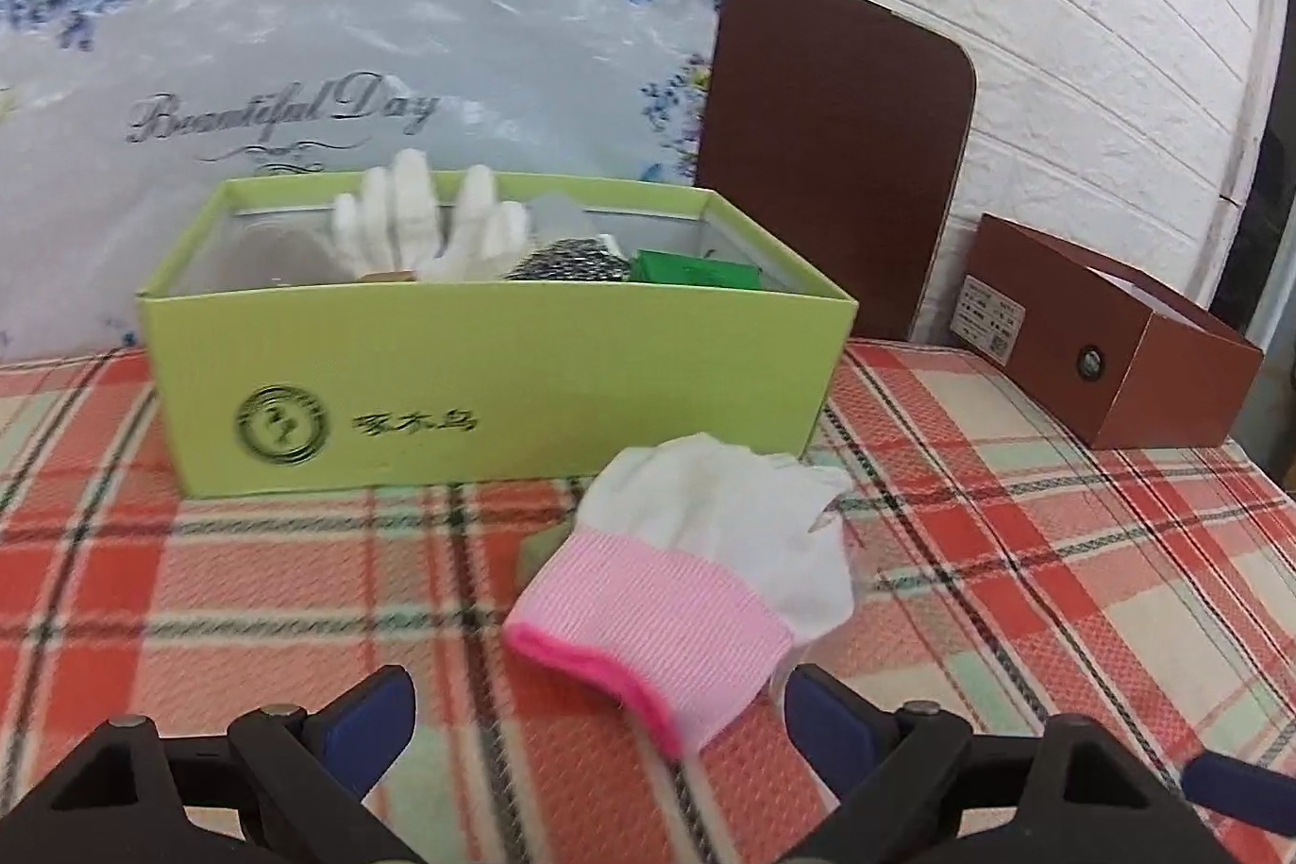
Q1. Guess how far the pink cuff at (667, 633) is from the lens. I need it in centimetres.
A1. 19.7 cm, roughly.

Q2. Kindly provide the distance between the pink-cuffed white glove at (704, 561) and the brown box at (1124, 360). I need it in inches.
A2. 14.4 in

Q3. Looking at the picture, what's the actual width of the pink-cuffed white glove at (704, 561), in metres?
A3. I'd put it at 0.090 m.

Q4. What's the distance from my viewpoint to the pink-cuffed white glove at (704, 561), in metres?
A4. About 0.217 m from the camera.

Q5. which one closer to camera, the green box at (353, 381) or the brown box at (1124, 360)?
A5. Going with the green box.

